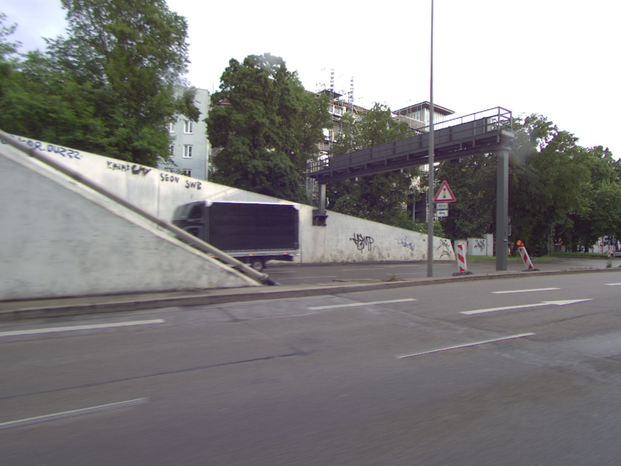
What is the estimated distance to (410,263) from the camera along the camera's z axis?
26.4 metres

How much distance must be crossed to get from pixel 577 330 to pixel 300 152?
28.6 metres

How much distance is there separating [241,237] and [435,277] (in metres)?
9.55

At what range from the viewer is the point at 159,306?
8.19 m

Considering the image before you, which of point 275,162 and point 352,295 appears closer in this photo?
point 352,295

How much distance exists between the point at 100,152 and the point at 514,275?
63.7 ft

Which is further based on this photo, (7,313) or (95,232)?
(95,232)

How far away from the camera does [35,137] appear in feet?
74.1

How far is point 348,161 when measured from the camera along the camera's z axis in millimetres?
24230

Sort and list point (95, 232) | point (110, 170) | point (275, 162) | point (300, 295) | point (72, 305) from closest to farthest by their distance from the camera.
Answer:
point (72, 305)
point (95, 232)
point (300, 295)
point (110, 170)
point (275, 162)

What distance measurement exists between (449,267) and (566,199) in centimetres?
3223

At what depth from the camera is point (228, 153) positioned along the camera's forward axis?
1105 inches

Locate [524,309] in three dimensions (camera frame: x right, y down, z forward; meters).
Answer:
(4.40, 1.52, 8.60)

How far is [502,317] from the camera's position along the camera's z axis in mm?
7721

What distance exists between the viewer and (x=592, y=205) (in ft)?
202

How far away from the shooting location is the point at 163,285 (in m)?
9.44

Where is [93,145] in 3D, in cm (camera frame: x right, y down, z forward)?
(-1211, -469, 2299)

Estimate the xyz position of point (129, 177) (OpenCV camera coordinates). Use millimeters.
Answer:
(-9342, -2754, 21250)

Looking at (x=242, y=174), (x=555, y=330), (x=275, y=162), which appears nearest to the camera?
(x=555, y=330)

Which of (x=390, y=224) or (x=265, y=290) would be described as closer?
(x=265, y=290)

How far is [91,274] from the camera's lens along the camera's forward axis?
341 inches

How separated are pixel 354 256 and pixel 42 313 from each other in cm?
2360

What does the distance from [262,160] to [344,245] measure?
7.90 m
